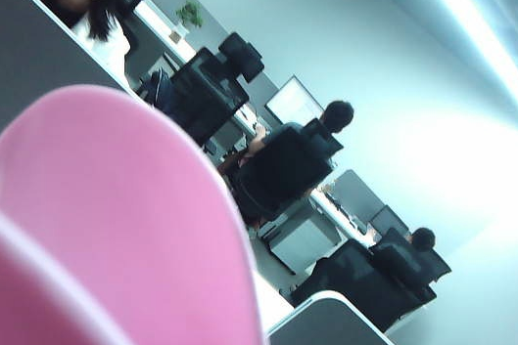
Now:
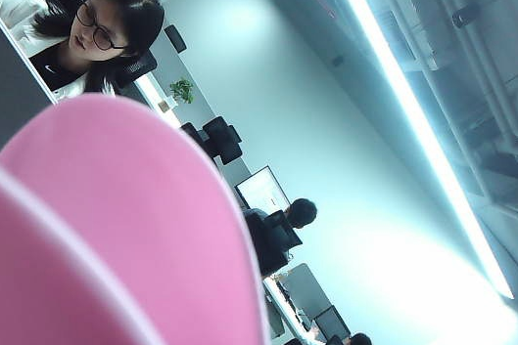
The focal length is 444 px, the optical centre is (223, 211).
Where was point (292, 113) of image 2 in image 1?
[310, 13]
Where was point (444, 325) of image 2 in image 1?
[506, 203]
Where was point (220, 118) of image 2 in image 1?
[235, 35]
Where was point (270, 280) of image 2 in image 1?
[317, 192]
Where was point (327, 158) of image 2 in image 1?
[356, 54]
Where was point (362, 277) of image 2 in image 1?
[412, 170]
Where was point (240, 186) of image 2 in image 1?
[269, 103]
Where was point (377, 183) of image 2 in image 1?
[414, 68]
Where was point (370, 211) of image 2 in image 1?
[411, 100]
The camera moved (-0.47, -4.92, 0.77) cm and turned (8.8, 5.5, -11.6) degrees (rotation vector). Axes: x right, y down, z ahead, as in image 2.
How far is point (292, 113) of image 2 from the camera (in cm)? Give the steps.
In image 1: (310, 13)
Lens distortion: small
Corrected for the turn = (310, 13) rotated by (-8.8, -5.5, 11.6) degrees = (292, 108)
Shift in y = 108 - 113 = -5 px, too small to triangulate
Depth ≈ 429.1 cm
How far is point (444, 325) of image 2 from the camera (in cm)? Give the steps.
In image 1: (506, 203)
Lens distortion: small
Corrected for the turn = (506, 203) rotated by (-8.8, -5.5, 11.6) degrees = (443, 321)
Shift in y = 321 - 325 = -4 px, too small to triangulate
Depth ≈ 472.6 cm
